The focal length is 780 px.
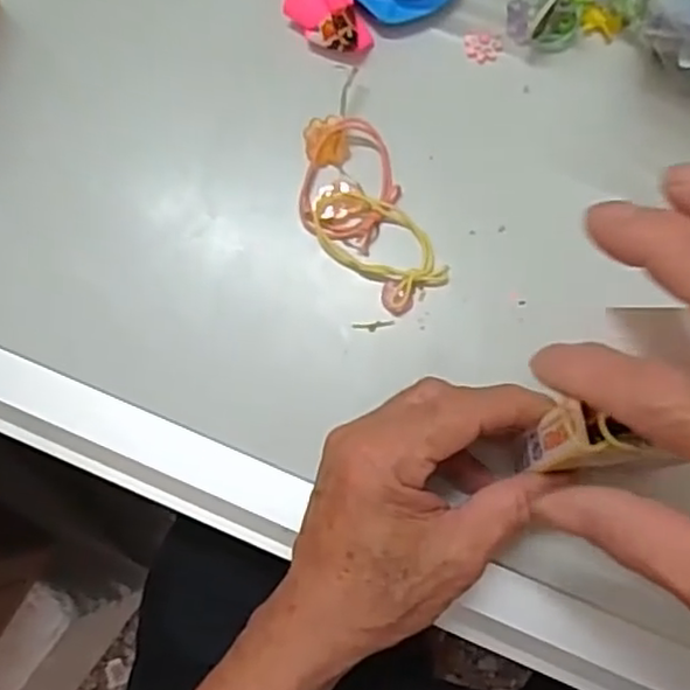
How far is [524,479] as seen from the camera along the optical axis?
31.9 centimetres

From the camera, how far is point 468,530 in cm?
30.4

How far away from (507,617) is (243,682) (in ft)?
0.43

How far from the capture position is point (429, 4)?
39.9 cm

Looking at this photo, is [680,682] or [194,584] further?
[194,584]

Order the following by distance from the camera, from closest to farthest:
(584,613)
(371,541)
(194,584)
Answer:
1. (371,541)
2. (584,613)
3. (194,584)

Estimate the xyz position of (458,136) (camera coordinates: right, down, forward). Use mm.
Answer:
(57, -103, 395)

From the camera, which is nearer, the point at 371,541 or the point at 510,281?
the point at 371,541

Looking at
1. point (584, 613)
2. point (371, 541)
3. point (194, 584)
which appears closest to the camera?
point (371, 541)

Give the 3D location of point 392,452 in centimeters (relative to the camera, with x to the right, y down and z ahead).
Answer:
(1.8, 4.1, 28.9)

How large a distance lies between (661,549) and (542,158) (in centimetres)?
22.1

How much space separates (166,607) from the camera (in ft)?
1.75

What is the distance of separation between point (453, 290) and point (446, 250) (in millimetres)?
20

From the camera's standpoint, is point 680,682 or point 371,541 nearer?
point 371,541

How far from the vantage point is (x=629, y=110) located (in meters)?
0.39

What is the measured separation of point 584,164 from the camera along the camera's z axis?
386mm

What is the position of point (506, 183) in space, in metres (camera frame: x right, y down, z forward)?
(0.079, -0.078, 0.389)

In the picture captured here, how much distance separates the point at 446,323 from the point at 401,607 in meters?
0.14

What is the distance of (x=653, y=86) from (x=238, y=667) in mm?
334

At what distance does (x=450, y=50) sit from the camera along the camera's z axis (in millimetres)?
403

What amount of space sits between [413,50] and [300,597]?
0.27m

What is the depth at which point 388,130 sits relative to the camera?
1.295 feet

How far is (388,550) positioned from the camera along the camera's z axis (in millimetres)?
292
